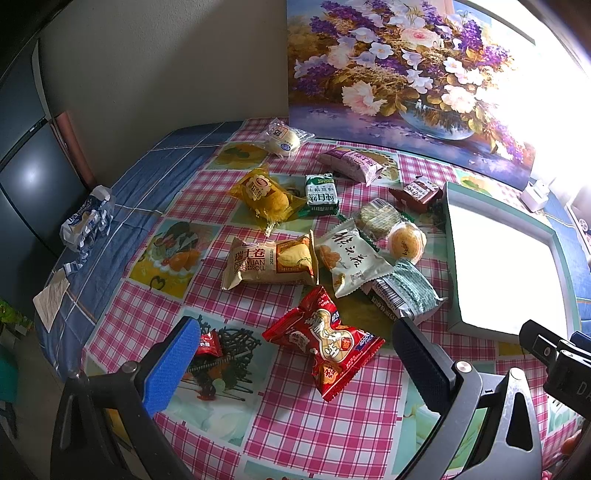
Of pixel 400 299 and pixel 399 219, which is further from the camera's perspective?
pixel 399 219

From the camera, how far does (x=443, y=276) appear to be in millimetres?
228

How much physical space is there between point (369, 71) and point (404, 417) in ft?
1.712

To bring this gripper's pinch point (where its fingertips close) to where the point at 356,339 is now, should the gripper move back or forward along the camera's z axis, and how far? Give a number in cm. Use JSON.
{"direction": "forward", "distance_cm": 4.5}

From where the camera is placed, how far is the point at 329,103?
14.85 inches

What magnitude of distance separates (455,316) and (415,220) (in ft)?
0.492

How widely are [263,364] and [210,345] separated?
5.4 cm

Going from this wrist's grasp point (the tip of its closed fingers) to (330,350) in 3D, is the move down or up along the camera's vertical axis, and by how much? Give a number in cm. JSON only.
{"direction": "down", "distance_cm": 3.8}

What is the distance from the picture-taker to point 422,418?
0.142 meters

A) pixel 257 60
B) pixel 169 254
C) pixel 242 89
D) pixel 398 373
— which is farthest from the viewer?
pixel 242 89

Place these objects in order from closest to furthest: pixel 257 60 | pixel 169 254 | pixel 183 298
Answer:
pixel 183 298 → pixel 169 254 → pixel 257 60

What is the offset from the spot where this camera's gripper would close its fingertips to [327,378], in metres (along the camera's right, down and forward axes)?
(0.026, 0.065, 0.030)

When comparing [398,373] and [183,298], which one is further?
[183,298]

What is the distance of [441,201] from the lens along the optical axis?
0.963 feet

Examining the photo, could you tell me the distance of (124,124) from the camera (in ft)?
2.025

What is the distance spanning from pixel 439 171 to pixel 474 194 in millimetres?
102

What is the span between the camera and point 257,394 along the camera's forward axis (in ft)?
0.573

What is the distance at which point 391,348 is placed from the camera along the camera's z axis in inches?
7.51

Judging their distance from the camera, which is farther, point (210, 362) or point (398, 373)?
point (210, 362)

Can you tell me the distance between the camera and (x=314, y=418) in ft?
0.517

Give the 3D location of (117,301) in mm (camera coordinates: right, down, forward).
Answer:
(-250, 67, 243)

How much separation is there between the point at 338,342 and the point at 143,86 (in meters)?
0.910

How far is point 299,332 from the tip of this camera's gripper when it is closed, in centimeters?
4.8

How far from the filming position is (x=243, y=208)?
1.051ft

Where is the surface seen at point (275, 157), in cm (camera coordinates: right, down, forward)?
(-3.6, -18.2, 39.9)

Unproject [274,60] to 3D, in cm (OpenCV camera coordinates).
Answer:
(-4.9, -46.8, 40.1)

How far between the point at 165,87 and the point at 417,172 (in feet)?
2.483
